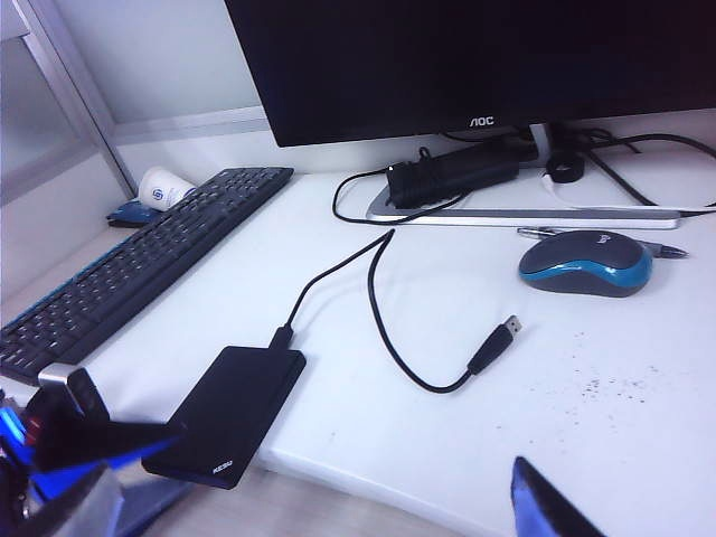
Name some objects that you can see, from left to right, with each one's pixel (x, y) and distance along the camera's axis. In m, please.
1. black keyboard: [79, 314], 0.546 m
2. white paper cup: [159, 189], 0.859 m
3. black computer monitor: [322, 71], 0.567 m
4. black USB cable: [502, 336], 0.373 m
5. black round object: [563, 167], 0.567 m
6. blue and black mouse: [603, 263], 0.383 m
7. pen: [657, 250], 0.415 m

